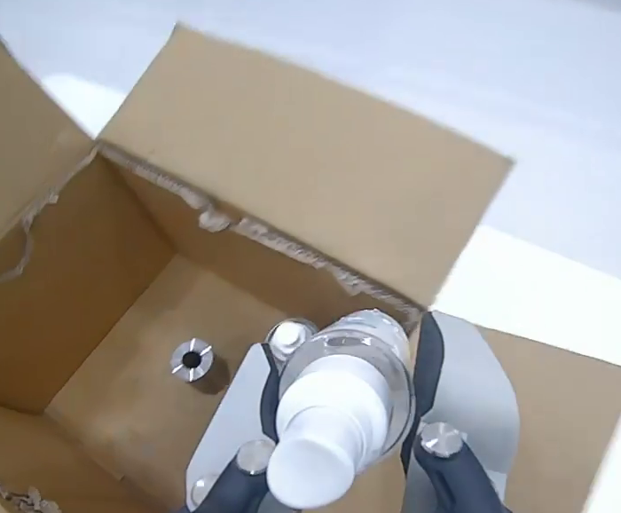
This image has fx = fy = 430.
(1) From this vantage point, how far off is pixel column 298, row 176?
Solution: about 12.5 inches
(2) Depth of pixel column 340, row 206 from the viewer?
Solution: about 11.8 inches
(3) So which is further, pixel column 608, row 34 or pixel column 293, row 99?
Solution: pixel column 608, row 34
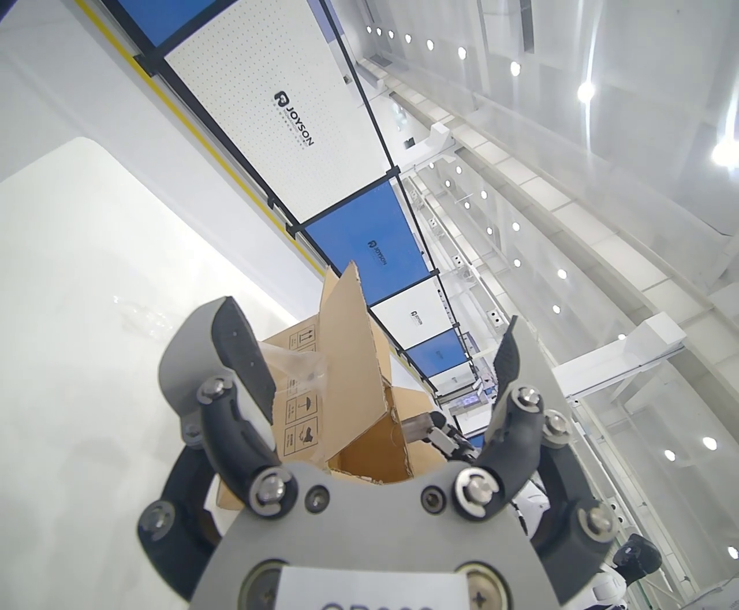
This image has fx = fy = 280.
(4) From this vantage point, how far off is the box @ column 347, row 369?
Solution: about 12.5 inches
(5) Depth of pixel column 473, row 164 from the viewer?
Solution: about 382.1 inches
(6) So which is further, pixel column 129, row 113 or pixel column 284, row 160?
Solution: pixel column 284, row 160
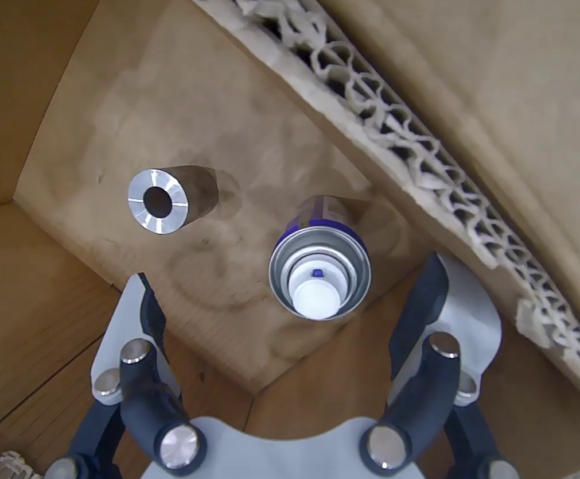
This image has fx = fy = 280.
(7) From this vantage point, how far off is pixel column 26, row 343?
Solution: about 7.0 inches
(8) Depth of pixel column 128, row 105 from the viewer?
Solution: about 7.8 inches
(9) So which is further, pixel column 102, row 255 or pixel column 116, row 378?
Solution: pixel column 102, row 255
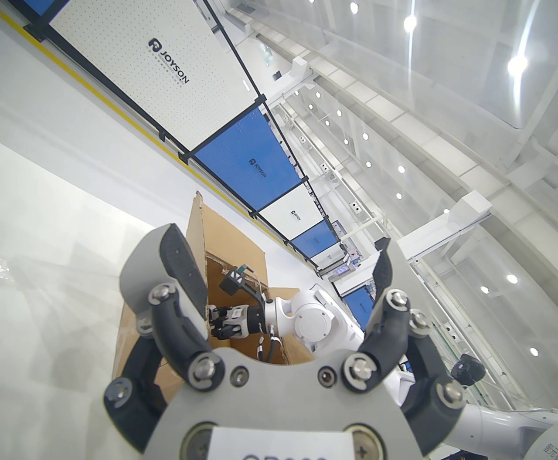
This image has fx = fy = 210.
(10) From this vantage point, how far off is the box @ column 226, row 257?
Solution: about 19.4 inches
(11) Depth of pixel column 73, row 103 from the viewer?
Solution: about 52.0 inches
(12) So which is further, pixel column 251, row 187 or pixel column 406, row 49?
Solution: pixel column 406, row 49
